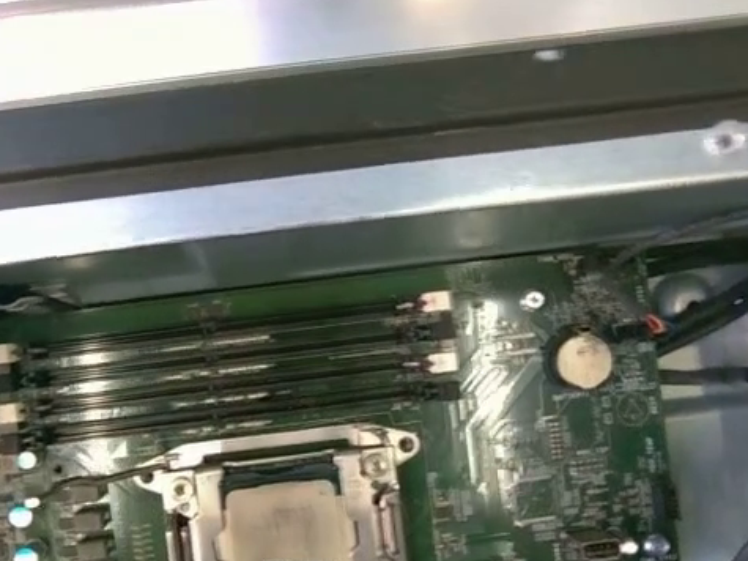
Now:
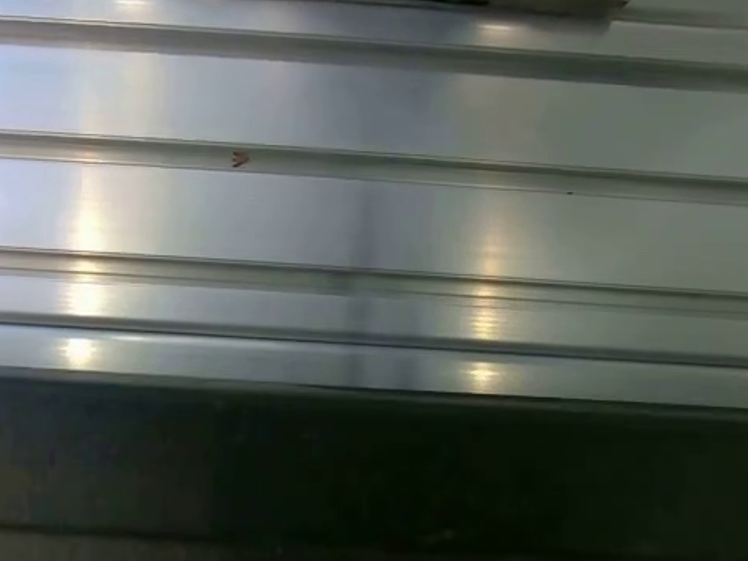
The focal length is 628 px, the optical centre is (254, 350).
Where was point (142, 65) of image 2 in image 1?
[96, 24]
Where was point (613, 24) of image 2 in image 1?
out of view
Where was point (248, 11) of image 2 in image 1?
out of view
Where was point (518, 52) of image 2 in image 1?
out of view
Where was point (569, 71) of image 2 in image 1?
out of view
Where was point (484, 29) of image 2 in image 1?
out of view
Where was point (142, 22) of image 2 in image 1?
out of view
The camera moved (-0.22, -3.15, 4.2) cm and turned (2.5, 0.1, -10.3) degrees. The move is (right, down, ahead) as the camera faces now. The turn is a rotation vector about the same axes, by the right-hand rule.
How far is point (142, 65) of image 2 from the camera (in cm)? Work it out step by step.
Same point in image 1: (96, 24)
Lens distortion: small
Corrected for the turn = (96, 24) rotated by (-2.5, -0.1, 10.3) degrees = (155, 35)
Shift in y = 35 - 65 = -30 px
Pixels from centre = 35 - 350 = -315 px
Depth = (focal length * move down - pixels from centre * move ahead) / shift = (628 * (-3.15) - (-315) * 4.2) / (-30) = (-1978.2 - (-1323)) / (-30) = -655.2 / (-30) = 21.8 cm
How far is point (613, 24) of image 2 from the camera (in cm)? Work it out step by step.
Same point in image 1: out of view, so can't triangulate
Estimated depth ~ 21.5 cm
